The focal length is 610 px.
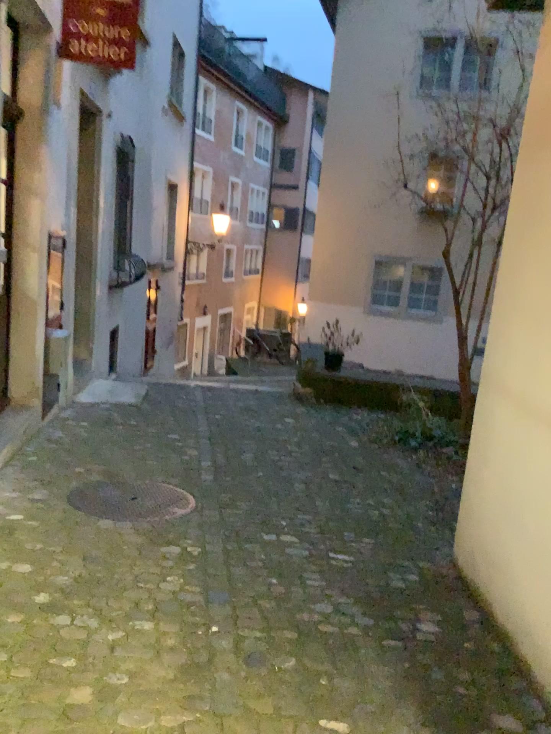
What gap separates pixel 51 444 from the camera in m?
4.20

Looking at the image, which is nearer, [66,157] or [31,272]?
[31,272]

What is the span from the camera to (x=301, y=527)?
338 centimetres

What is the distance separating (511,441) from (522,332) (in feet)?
1.48

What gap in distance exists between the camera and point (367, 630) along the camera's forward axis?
7.83 feet

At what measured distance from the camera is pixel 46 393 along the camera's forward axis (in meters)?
4.82

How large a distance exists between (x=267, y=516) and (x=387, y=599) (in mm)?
988

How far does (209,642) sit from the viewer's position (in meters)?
2.18

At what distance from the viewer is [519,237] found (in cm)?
237

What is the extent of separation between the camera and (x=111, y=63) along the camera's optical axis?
3.78 m

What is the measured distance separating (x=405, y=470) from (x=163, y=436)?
194 cm

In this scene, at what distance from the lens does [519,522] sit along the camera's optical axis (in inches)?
91.7

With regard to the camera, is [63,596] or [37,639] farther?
[63,596]

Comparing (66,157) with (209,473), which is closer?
(209,473)

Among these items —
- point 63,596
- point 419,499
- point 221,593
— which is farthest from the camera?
point 419,499

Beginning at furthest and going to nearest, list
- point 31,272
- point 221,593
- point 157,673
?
1. point 31,272
2. point 221,593
3. point 157,673

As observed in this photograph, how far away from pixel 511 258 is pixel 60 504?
2.53 meters

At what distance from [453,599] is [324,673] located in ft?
3.12

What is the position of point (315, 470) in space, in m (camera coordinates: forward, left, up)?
(4.57, -0.31, -0.84)

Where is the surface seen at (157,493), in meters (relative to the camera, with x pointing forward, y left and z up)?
(3.59, 0.69, -0.80)

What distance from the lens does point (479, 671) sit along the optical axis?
2223mm

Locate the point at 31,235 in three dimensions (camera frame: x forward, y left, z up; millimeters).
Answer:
(4371, 1749, 893)

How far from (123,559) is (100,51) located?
3000 mm
